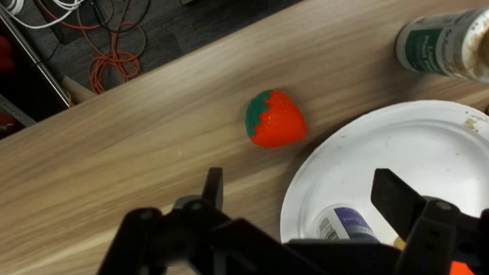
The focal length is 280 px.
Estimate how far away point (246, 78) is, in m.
0.235
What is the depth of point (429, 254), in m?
0.081
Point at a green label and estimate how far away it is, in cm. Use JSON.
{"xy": [426, 47], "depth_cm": 18.7}
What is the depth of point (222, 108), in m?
0.243
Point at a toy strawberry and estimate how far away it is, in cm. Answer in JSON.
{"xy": [279, 120], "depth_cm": 20.4}
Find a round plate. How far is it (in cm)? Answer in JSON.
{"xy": [336, 160], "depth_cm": 24.5}
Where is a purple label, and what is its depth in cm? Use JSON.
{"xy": [345, 223], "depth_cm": 23.8}
